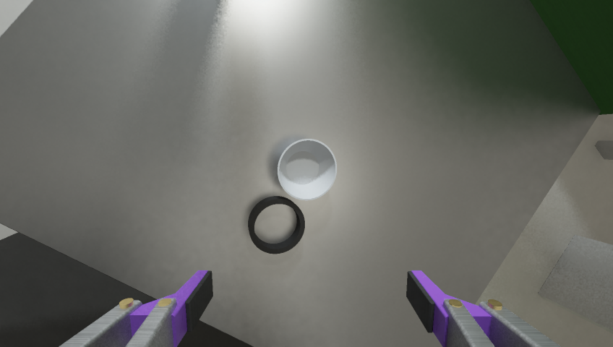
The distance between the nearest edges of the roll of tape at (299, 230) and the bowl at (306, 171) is 1.2 centimetres.
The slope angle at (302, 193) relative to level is 61°.
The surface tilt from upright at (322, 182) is 31°.
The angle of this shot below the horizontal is 72°.
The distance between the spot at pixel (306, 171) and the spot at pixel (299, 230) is 10.1 centimetres.
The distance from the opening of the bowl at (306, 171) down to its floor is 3.2 centimetres.
